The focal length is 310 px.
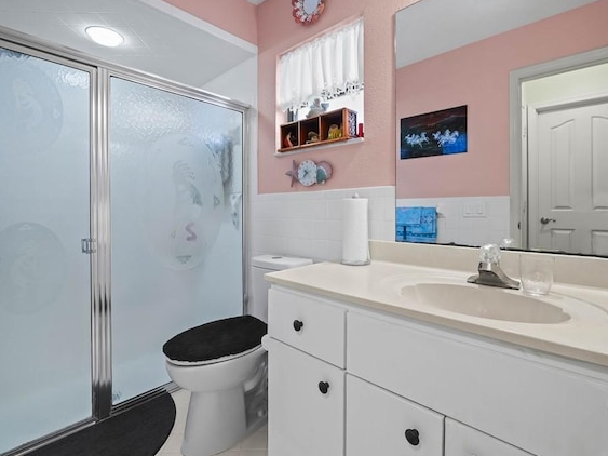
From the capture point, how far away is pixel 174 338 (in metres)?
1.44

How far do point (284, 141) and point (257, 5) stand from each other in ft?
3.25

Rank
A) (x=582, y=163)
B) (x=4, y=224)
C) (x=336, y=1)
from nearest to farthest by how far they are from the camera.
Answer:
(x=582, y=163)
(x=4, y=224)
(x=336, y=1)

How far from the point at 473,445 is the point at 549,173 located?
0.87m

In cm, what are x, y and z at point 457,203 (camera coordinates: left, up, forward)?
(-62, 10, 123)

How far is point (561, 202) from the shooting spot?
1.01m

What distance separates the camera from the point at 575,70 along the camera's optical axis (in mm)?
965

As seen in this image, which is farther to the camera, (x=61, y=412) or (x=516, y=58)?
(x=61, y=412)

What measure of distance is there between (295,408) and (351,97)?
1.47m

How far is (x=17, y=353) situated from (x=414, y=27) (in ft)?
7.46

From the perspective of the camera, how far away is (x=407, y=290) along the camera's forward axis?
1.01 metres

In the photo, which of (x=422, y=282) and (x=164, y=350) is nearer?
(x=422, y=282)

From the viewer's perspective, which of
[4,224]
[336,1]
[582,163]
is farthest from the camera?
[336,1]

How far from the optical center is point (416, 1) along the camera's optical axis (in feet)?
4.38

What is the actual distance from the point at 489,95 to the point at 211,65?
1.91 metres

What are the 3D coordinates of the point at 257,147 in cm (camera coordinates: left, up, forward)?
(32, 56, 211)

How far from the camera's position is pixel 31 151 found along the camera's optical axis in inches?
54.0

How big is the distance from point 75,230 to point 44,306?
36 cm

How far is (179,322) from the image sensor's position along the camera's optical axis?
74.8 inches

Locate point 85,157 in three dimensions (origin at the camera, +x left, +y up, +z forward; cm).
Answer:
(107, 35, 151)

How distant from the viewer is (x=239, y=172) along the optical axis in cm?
215

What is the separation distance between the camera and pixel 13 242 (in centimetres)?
136

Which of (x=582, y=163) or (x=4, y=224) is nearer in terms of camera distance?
(x=582, y=163)
